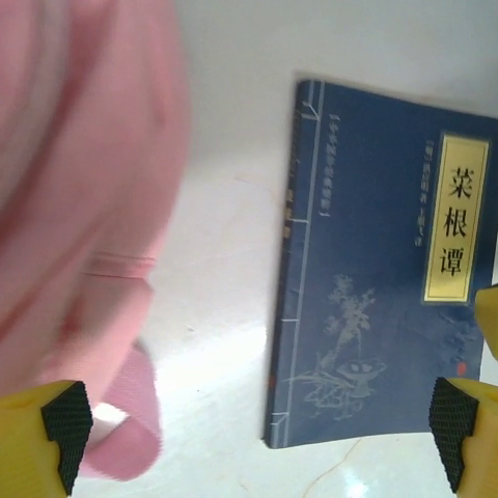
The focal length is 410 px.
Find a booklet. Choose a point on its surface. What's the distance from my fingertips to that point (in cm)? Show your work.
Where the fingertips would meet: pixel (260, 400), depth ≈ 9.4 cm
Booklet: pixel (388, 259), depth ≈ 21.8 cm
Forward = object depth - fingertip depth = 21.8 - 9.4 = 12.4 cm
Right of the fingertips ≈ 7.0 cm
Down from the fingertips ≈ -2.9 cm
Straight-line distance = √(forward² + right² + down²) = √(12.4² + 7.0² + (-2.9)²) = 14.5 cm
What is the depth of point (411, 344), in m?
0.232
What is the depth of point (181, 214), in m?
0.182
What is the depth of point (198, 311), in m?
0.191
